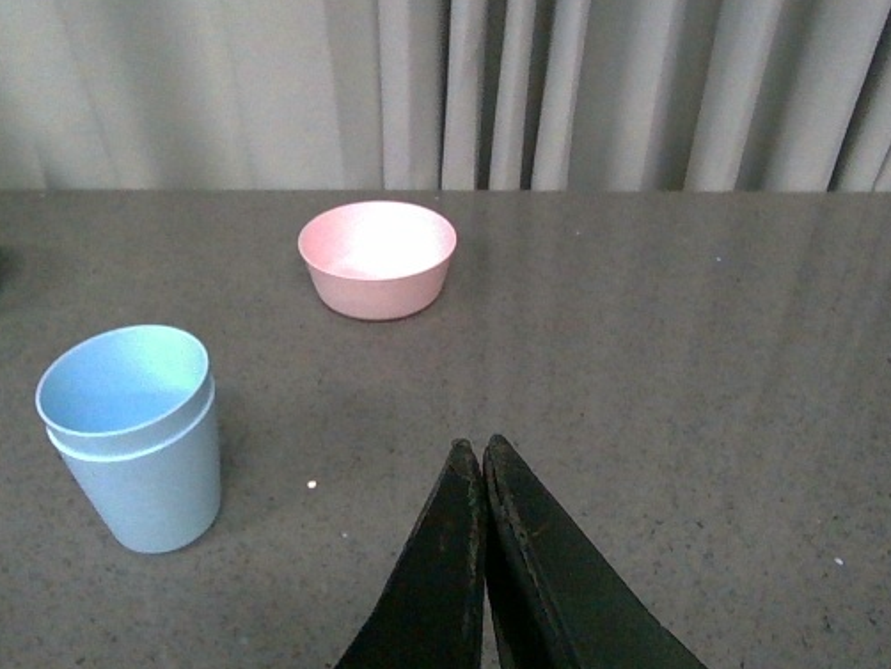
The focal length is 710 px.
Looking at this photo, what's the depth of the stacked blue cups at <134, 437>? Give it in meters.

0.298 m

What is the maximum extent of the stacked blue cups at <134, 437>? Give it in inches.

4.5 in

